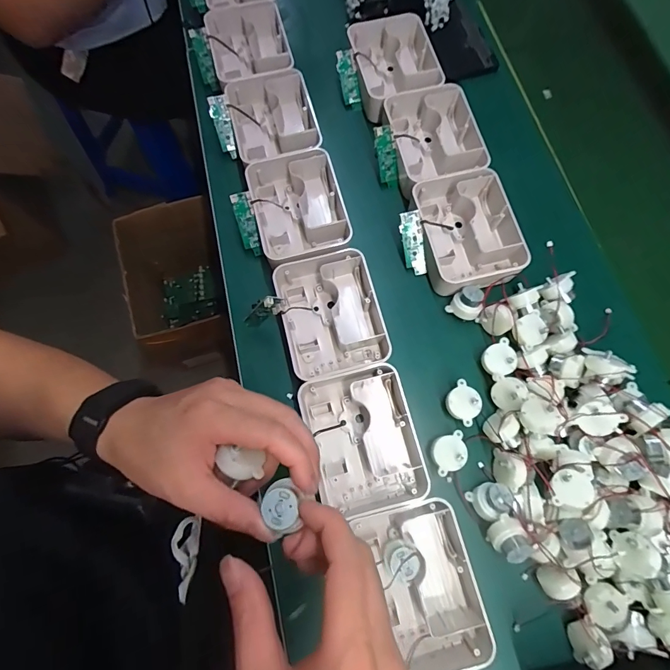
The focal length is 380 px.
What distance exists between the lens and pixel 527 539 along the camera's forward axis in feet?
1.082

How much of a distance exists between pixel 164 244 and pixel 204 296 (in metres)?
0.177

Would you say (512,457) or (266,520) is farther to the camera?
(512,457)

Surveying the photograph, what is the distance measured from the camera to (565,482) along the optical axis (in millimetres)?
328

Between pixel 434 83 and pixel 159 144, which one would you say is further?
pixel 159 144

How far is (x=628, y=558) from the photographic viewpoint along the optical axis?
31.4 cm

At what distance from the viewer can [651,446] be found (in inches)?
13.14

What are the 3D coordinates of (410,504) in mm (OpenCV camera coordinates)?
(66, 149, 334)

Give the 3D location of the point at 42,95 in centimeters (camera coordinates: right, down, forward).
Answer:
(-78.0, -63.9, 101.4)

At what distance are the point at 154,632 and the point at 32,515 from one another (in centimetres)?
18.0

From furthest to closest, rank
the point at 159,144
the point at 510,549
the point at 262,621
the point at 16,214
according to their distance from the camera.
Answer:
the point at 159,144
the point at 16,214
the point at 510,549
the point at 262,621

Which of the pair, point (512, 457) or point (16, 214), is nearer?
point (512, 457)

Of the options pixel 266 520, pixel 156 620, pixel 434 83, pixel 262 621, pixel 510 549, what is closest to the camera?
pixel 262 621

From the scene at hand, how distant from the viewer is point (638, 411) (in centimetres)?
34.4

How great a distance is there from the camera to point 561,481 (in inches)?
12.96

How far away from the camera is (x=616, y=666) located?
308 millimetres

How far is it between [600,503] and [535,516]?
6.1 centimetres

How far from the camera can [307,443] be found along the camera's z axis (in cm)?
25.4

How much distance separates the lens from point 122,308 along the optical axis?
1166mm

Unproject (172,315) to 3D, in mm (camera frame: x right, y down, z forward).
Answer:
(-467, -57, 1092)

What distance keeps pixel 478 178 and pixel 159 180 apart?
1151 mm

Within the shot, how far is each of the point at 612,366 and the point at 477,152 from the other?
270 mm

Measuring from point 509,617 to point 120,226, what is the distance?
1057 millimetres
